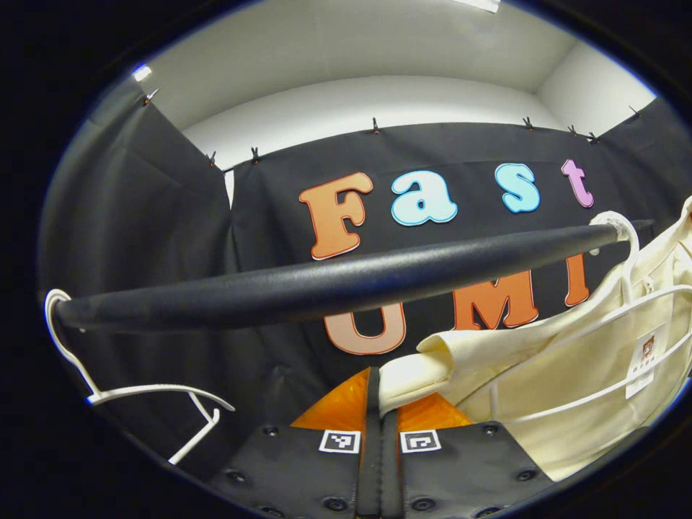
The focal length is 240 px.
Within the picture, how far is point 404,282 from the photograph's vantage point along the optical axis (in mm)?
63

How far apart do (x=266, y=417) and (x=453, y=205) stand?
111.8cm

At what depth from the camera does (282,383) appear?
75.4 cm

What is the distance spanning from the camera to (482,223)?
2.334 feet

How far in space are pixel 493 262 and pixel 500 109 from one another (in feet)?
4.810

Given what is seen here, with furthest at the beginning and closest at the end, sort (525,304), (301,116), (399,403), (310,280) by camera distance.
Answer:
(301,116)
(525,304)
(399,403)
(310,280)

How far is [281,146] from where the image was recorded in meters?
1.036

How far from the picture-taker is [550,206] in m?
0.626

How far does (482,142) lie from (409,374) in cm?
107.3

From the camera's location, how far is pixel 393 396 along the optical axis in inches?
3.55

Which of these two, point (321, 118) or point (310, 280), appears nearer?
point (310, 280)

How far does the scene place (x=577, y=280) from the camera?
0.550 m

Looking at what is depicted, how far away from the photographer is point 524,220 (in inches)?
26.08

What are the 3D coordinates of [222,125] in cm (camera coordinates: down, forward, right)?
(-104.6, 117.7, -91.8)

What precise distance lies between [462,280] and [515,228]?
0.848 m

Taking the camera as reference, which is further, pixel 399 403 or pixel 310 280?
pixel 399 403

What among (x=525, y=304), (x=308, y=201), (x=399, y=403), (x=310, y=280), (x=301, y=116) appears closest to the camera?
(x=310, y=280)

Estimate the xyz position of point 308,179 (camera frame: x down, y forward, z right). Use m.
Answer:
(-0.387, 0.926, -0.168)

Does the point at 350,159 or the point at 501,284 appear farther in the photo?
the point at 350,159

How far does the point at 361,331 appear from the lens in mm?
757

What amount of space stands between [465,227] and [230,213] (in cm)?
98.4

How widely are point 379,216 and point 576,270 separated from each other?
0.840 m

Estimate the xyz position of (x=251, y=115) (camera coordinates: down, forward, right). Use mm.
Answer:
(-1061, 1142, -675)
